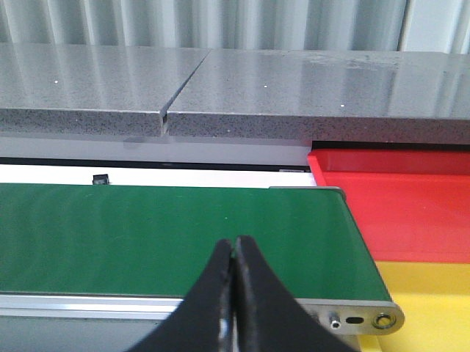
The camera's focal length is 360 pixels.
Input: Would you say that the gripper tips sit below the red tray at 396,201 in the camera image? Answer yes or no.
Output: yes
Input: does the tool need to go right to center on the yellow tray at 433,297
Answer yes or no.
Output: yes
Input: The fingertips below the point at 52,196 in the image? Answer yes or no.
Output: yes
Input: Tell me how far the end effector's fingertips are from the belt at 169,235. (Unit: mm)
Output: 201 millimeters
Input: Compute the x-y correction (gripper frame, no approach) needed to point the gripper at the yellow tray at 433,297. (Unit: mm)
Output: right by 179 millimeters, then down by 156 millimeters
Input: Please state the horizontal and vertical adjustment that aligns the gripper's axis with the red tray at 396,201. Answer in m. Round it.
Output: right by 0.21 meters, then down by 0.14 meters
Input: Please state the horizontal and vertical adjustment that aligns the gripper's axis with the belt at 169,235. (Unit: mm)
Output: left by 58 millimeters, then down by 91 millimeters
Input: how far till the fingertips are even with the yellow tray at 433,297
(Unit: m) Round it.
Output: 0.17 meters
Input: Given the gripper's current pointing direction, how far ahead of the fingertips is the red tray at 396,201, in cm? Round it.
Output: 34 centimeters
